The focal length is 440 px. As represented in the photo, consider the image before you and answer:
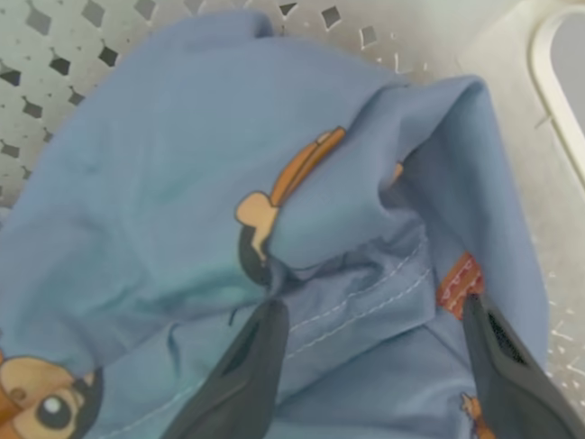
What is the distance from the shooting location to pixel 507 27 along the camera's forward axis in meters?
0.094

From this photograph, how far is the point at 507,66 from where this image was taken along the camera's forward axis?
99mm

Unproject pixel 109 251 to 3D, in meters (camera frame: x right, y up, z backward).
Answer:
(-0.040, -0.007, -0.109)

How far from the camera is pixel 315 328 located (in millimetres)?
101

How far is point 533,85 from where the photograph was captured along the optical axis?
0.096 m

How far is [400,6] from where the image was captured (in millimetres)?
106

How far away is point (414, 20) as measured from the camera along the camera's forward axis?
0.107 metres

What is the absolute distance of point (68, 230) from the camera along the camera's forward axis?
4.38 inches

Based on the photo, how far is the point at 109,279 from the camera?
0.359ft

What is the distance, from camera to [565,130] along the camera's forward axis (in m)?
0.093
